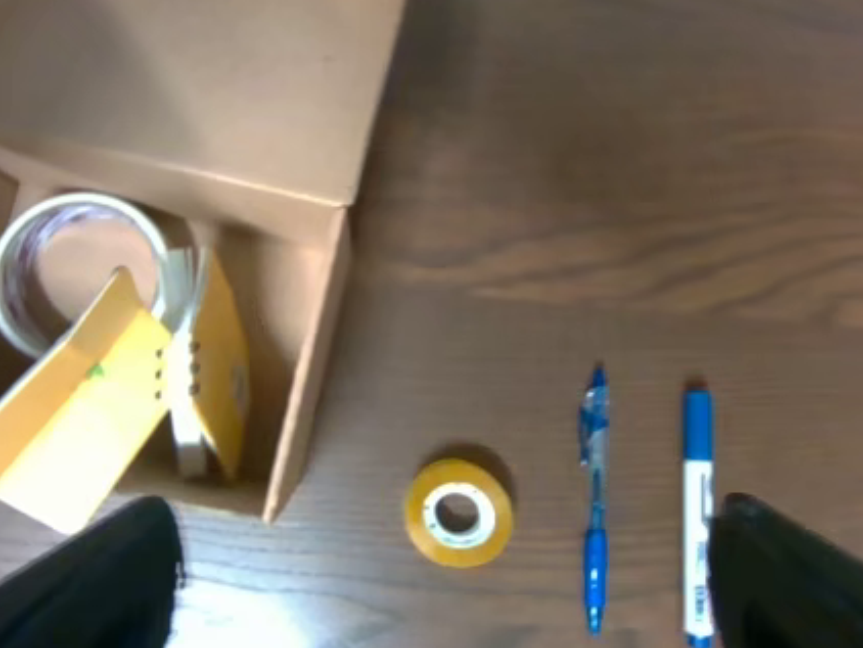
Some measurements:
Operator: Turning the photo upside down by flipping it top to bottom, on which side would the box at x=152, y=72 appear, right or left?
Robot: left
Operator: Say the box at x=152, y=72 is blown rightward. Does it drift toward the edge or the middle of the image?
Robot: the middle
